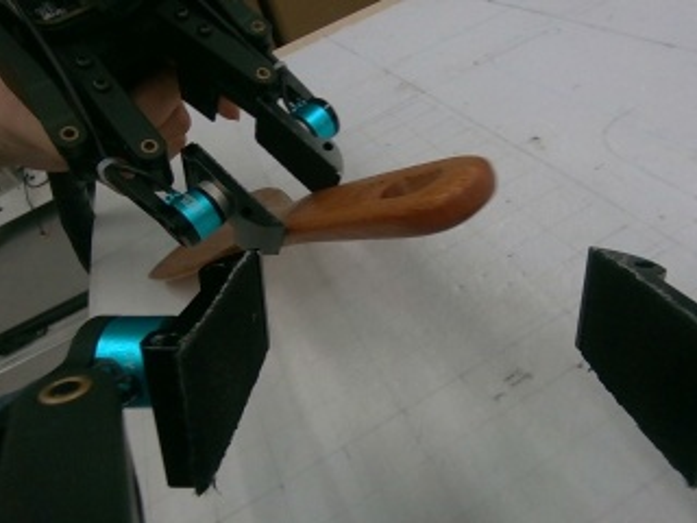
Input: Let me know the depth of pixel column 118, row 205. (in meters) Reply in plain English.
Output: From the lens, pixel column 118, row 205 is about 0.355 m away.
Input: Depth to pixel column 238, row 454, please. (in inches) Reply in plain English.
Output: The distance between the lens and pixel column 238, row 454 is 7.0 in.
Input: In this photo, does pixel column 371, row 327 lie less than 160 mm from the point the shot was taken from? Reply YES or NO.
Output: NO
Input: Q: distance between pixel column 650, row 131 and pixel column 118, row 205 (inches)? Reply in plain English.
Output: Between pixel column 650, row 131 and pixel column 118, row 205, the distance is 13.5 in.
